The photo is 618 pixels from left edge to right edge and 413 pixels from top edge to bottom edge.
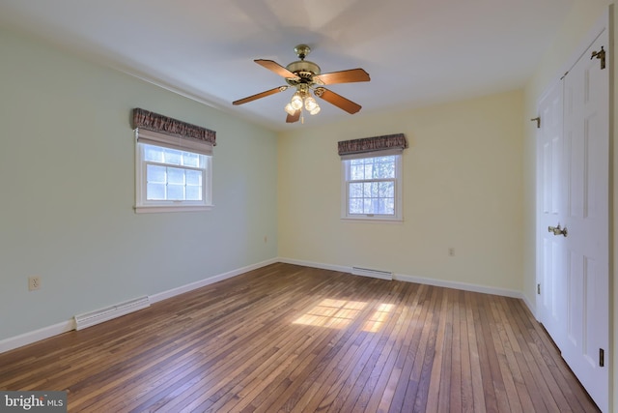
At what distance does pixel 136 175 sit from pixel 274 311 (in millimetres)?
2115

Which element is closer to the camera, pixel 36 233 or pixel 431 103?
pixel 36 233

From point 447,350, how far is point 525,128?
2.66 meters

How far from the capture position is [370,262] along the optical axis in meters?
4.15

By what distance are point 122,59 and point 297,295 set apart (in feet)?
10.2

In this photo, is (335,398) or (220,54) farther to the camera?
(220,54)

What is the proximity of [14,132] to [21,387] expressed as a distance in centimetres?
186

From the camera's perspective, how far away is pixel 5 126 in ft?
6.76

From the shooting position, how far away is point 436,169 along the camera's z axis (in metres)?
3.64

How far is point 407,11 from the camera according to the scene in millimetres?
1851

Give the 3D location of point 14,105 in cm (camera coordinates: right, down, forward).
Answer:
(-236, -80, 210)

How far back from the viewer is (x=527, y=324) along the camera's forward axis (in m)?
2.48

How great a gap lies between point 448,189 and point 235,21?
3.13 meters

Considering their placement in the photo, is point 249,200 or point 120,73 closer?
point 120,73

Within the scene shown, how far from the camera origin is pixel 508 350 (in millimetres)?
2055

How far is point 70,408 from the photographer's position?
148 cm

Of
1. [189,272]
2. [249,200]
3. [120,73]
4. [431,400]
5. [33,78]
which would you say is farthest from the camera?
[249,200]

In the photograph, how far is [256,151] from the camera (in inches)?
179

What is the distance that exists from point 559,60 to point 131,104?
3954 mm

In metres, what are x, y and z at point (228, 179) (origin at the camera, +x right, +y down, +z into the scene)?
(-1.24, -0.41, 4.03)

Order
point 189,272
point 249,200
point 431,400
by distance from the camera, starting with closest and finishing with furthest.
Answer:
point 431,400
point 189,272
point 249,200

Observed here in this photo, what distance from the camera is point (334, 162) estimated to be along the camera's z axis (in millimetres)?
4461

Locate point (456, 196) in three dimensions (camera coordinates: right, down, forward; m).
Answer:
(1.97, -0.13, 3.52)
